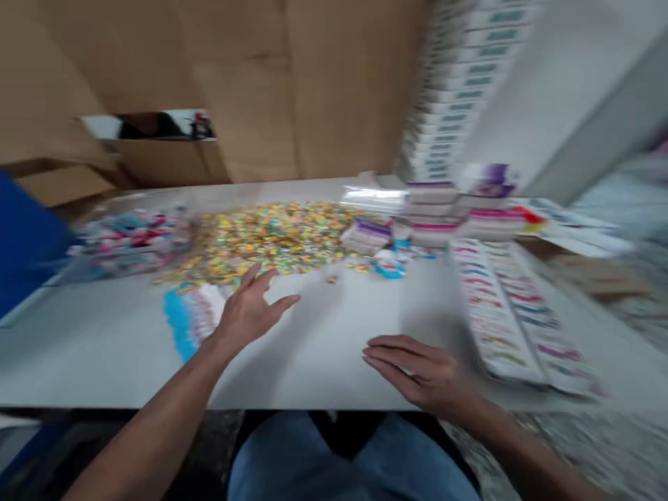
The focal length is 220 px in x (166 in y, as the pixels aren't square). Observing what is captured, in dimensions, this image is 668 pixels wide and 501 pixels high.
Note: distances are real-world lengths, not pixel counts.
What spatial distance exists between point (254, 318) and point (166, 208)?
2.280ft

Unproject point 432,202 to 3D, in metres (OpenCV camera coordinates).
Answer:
(0.260, -0.171, 0.653)

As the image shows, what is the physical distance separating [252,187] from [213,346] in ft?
2.62

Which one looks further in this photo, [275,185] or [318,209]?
[275,185]

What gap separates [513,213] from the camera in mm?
618

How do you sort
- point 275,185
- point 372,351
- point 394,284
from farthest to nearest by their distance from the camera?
1. point 275,185
2. point 394,284
3. point 372,351

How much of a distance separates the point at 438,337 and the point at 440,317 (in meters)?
0.05

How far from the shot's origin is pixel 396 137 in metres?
1.06

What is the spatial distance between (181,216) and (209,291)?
0.41 meters

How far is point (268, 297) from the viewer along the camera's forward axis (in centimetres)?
48.7

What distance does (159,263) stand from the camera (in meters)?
0.55

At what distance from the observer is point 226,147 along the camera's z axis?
1.05m

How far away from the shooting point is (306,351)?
1.276ft

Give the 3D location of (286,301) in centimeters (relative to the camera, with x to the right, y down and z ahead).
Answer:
(-7.7, 10.8, 34.3)

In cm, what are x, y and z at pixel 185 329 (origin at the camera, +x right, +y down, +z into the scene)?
(-29.4, 20.7, 39.4)

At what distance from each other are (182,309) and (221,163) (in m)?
1.11

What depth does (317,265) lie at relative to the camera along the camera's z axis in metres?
0.57

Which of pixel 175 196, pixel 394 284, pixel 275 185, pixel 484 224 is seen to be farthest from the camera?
pixel 275 185

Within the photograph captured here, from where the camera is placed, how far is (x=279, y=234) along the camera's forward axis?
553 mm

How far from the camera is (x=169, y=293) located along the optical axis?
18.12 inches

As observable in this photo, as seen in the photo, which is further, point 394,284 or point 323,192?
point 323,192

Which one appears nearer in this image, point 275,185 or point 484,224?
point 484,224

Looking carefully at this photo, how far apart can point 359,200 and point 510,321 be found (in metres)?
0.62
